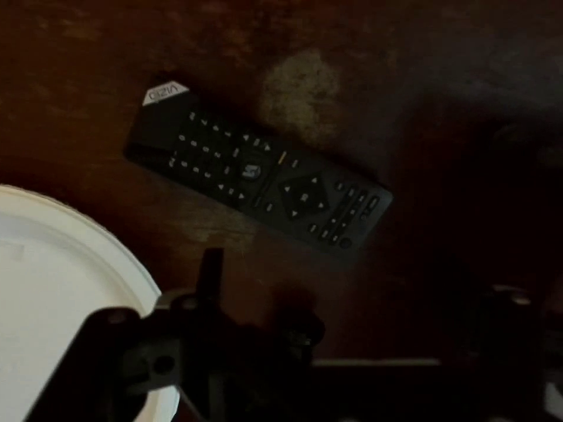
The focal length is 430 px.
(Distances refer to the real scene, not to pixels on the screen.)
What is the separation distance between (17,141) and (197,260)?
0.473 ft

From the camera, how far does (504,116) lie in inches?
11.20

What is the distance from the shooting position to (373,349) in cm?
36.1

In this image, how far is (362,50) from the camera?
261 millimetres

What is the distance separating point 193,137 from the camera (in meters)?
0.249

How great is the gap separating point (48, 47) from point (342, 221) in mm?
209

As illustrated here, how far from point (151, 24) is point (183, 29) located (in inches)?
0.72

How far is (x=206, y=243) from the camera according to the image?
1.012 feet

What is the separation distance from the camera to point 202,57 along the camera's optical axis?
255 mm

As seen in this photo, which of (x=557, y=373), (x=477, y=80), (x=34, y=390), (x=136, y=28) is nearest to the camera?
(x=557, y=373)

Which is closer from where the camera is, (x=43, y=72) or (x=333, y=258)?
(x=43, y=72)

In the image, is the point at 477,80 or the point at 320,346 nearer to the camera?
the point at 477,80

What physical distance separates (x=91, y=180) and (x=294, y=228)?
14.0 cm

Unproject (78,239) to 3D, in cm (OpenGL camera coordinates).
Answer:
(-12.9, -1.8, -26.5)

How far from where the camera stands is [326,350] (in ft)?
1.177

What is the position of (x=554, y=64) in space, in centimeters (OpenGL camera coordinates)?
(16.3, 8.8, -27.3)

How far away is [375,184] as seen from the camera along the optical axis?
277 mm

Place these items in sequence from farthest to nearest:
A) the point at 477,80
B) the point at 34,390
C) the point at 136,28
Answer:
the point at 34,390
the point at 477,80
the point at 136,28

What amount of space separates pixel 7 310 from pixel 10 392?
0.069m

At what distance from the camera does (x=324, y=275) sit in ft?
1.073

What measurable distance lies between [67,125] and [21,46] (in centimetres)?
5.1

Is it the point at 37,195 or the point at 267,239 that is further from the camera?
the point at 267,239

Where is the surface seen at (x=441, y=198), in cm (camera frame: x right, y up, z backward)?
(10.9, 0.8, -30.6)
